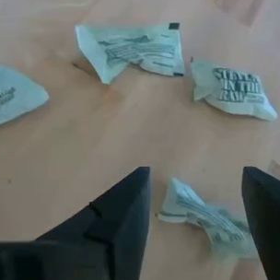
Tell me if the small crinkled wrapped packet near [231, 88] is wider than 50 mm. True or false? False
Can you estimate how long the small crinkled wrapped packet near [231, 88] is? Estimated 47 mm.
